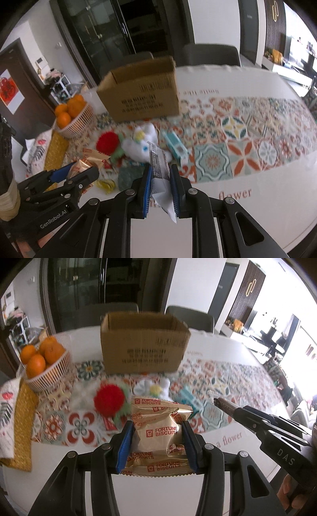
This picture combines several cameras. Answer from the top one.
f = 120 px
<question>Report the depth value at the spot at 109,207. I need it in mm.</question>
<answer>63 millimetres</answer>
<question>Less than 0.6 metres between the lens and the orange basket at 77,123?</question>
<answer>Yes</answer>
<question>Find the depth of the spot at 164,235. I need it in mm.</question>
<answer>205 millimetres</answer>
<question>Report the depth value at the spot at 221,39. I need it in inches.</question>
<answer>37.3 inches</answer>
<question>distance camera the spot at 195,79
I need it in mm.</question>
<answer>498 millimetres</answer>
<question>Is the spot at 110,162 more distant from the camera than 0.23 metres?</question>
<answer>Yes</answer>
